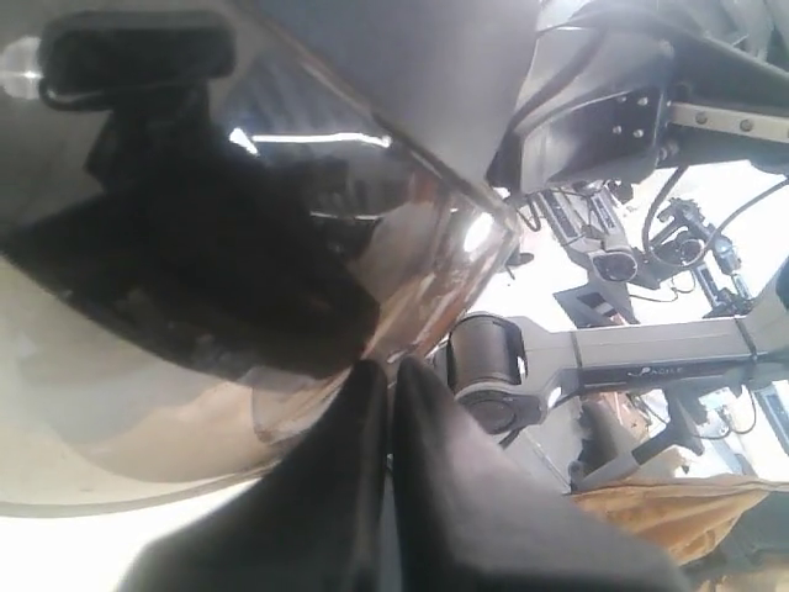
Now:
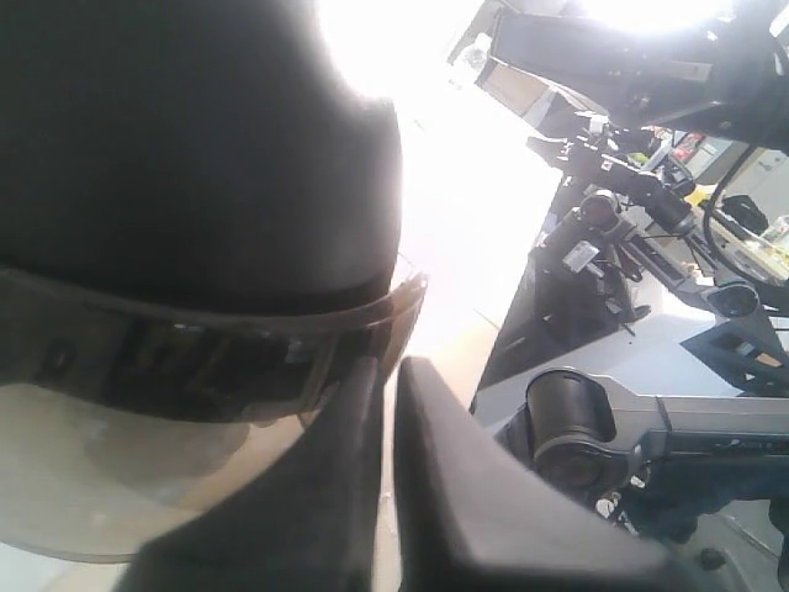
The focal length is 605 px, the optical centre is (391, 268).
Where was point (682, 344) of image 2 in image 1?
[554, 295]
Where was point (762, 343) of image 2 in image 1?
[619, 305]
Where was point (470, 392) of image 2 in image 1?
hidden
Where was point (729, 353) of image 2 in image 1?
[590, 310]
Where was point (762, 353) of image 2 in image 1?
[617, 313]
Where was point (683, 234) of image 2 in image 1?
[588, 196]
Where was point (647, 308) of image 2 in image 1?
[531, 256]
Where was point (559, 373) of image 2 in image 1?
[490, 316]
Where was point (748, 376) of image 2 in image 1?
hidden
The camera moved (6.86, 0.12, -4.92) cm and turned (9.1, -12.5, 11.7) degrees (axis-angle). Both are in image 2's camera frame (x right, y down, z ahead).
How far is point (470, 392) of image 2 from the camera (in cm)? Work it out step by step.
In image 1: hidden, so can't triangulate
Depth by eye ≈ 71.1 cm
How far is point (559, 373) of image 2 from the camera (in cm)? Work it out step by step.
In image 1: (490, 316)
Lens distortion: small
With the camera's turn undone = (490, 316) rotated by (-9.1, 12.5, -11.7) degrees = (655, 383)
Parallax in x = 655 − 559 = 96 px
Pixels from centre = 655 − 391 = 264 px
Depth = (focal length × move right − pixels from centre × move ahead) ÷ parallax = (605 × 6.86 − 264 × (-4.92)) ÷ 96 = (4150.3 − (-1298.88)) ÷ 96 = 5449.18 ÷ 96 = 56.8 cm
